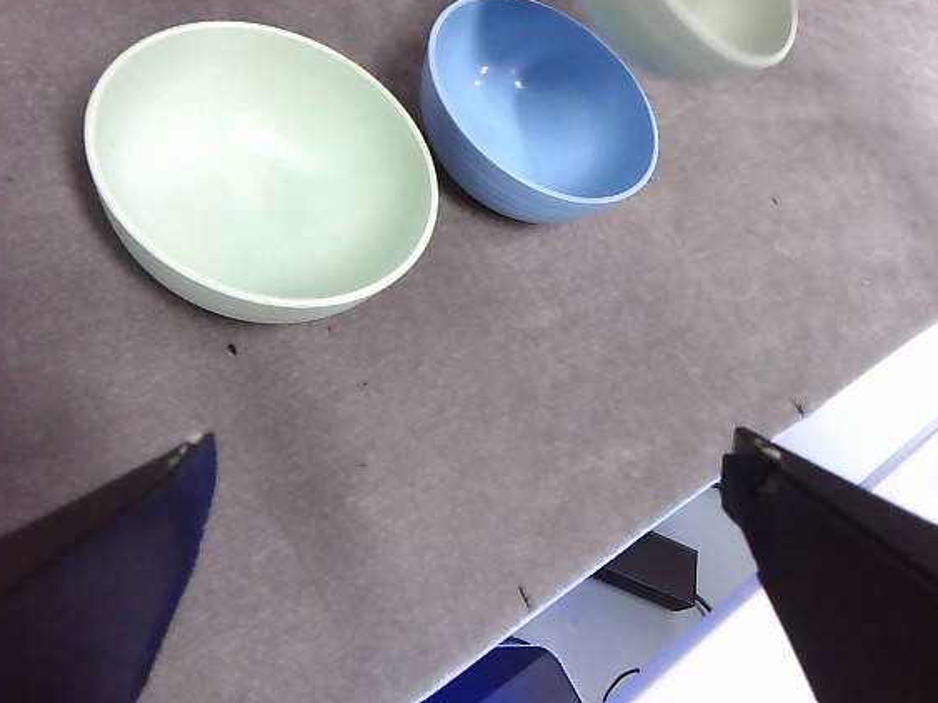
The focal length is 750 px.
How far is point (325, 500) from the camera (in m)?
0.304
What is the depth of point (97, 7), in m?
0.369
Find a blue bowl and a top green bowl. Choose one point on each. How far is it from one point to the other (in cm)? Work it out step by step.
Blue bowl: pixel (537, 115), depth: about 45.8 cm
Top green bowl: pixel (264, 177), depth: about 35.6 cm
Difference across the image: about 14.7 cm
Depth difference = 45.8 - 35.6 = 10.2 cm
Straight-line distance = sqrt(difference across the image^2 + depth difference^2) = sqrt(14.7^2 + 10.2^2) = 17.9 cm
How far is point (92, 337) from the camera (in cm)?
29.5
